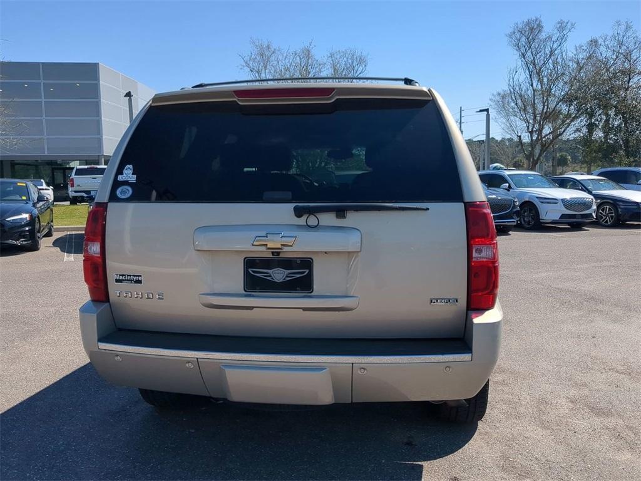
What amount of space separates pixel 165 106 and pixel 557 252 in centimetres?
1010

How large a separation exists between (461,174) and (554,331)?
143 inches

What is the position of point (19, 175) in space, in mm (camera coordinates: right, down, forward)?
(-24478, -5323, 44594)

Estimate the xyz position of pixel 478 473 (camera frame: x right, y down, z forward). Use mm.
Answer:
(892, 1312, 3092)

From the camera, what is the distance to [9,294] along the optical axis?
7582 mm

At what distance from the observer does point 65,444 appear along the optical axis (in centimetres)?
345

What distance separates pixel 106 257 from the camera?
3102mm

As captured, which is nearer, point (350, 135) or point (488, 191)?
point (350, 135)

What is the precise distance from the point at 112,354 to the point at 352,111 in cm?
190

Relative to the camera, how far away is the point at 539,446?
3414 millimetres

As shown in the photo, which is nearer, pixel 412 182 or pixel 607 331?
pixel 412 182

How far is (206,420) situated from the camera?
12.4 feet

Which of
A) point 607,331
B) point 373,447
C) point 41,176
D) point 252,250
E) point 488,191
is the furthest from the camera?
point 41,176

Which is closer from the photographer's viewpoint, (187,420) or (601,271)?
(187,420)

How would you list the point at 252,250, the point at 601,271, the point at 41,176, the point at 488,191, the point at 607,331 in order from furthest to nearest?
the point at 41,176
the point at 488,191
the point at 601,271
the point at 607,331
the point at 252,250

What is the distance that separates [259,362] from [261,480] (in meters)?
0.73

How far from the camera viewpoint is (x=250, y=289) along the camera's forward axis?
296 centimetres

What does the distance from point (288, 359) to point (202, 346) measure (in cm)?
50

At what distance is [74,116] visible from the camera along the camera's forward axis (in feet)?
143

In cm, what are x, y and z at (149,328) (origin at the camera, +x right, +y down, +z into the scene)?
(-99, 51, 316)

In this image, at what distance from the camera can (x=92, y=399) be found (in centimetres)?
410

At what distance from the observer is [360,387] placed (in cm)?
285

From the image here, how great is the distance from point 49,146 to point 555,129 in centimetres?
3695
